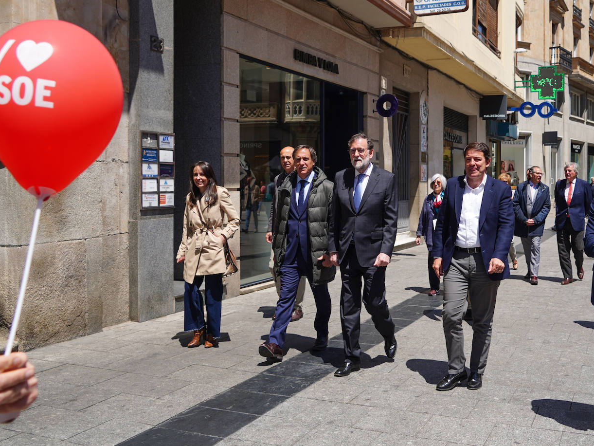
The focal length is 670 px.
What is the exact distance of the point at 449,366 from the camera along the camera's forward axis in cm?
509

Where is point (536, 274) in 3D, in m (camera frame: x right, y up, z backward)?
(3.74, -0.80, -10.54)

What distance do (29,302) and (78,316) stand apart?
631mm

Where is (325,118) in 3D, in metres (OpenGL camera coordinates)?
(0.58, 2.11, -13.56)

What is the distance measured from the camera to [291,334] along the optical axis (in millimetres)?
6972

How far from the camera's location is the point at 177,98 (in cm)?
928

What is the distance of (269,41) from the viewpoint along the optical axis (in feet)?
33.2

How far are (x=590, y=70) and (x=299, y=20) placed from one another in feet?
106

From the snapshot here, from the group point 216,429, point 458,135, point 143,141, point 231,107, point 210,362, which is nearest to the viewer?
point 216,429

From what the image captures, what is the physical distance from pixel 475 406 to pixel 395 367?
111cm

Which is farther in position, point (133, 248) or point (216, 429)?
point (133, 248)

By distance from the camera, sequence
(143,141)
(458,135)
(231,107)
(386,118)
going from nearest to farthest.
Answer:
(143,141) → (231,107) → (386,118) → (458,135)

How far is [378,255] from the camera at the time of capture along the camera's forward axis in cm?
543

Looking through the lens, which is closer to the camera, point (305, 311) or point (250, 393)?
point (250, 393)

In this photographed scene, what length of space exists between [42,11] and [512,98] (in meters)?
20.7

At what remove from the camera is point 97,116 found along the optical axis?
7.68ft

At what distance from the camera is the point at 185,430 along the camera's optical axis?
416 centimetres

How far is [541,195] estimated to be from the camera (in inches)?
414

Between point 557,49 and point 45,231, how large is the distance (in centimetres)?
3329

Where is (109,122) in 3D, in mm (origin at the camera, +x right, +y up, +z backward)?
(-676, 361, -2424)

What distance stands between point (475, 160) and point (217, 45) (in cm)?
506

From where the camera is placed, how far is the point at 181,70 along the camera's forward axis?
9.25m

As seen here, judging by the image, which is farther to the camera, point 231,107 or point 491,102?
point 491,102
